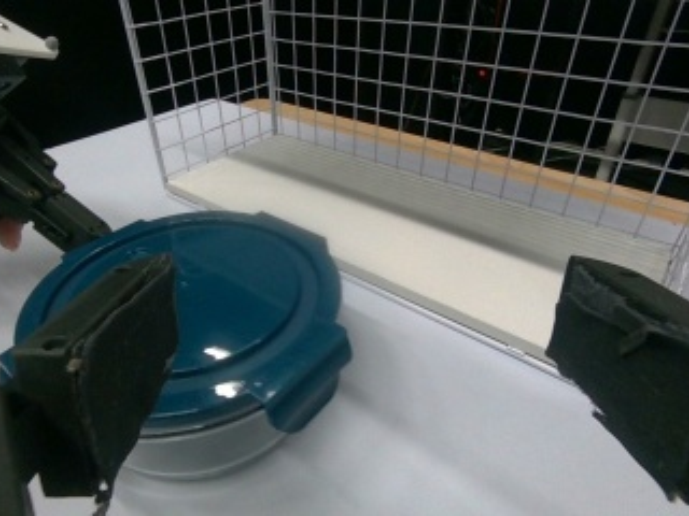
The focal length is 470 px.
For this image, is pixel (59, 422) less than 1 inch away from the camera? Nope.
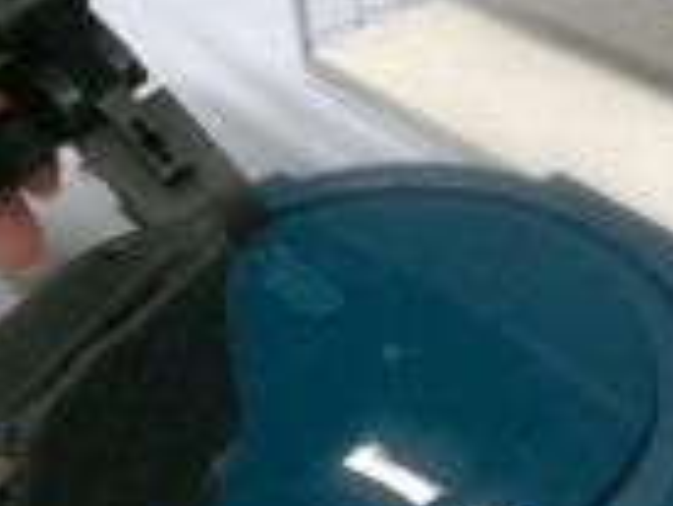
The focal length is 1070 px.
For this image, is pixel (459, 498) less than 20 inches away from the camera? Yep.
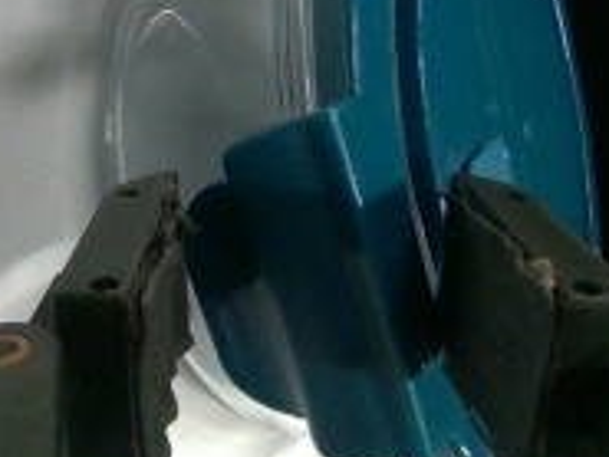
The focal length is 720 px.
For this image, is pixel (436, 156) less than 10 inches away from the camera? Yep.
